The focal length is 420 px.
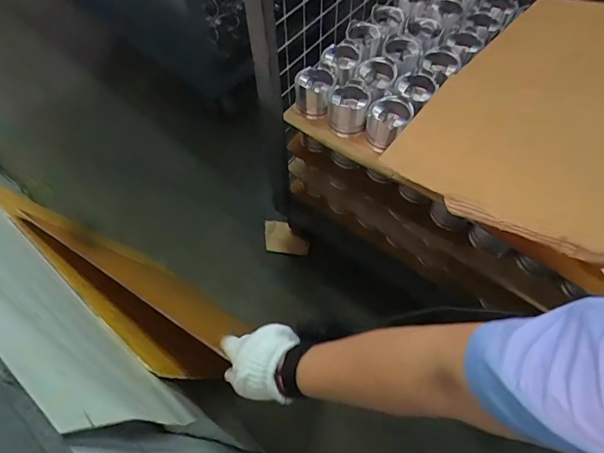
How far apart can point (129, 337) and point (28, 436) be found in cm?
46.0

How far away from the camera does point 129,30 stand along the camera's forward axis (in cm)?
140.7

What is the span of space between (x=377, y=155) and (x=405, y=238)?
22.9 centimetres

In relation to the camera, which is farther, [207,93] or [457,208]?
[207,93]

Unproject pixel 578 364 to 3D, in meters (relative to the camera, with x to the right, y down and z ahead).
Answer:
(0.160, 0.080, 0.243)

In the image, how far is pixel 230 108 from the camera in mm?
1563

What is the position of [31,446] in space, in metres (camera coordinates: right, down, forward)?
(-0.098, 0.080, 0.152)

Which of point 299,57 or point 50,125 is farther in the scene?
point 50,125

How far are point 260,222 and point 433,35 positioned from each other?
0.764 metres

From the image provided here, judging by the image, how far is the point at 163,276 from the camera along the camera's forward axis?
1.085 meters

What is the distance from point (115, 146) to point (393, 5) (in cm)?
95.8

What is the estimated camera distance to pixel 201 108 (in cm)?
163.5

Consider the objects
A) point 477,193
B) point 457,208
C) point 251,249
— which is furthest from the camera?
point 251,249

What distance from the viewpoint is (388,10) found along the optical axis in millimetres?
1097

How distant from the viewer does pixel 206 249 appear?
58.80 inches

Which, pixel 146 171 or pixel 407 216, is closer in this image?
pixel 407 216

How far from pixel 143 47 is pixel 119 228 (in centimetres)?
64.0

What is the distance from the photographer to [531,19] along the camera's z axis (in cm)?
90.7

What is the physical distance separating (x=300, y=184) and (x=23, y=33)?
47.49 inches

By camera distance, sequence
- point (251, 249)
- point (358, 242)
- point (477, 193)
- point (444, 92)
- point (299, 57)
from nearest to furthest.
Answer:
1. point (299, 57)
2. point (444, 92)
3. point (358, 242)
4. point (477, 193)
5. point (251, 249)

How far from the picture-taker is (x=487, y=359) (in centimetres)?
30.5

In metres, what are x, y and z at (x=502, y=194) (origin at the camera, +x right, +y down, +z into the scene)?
(0.619, -0.098, 1.298)

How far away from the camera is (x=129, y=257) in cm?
103.5
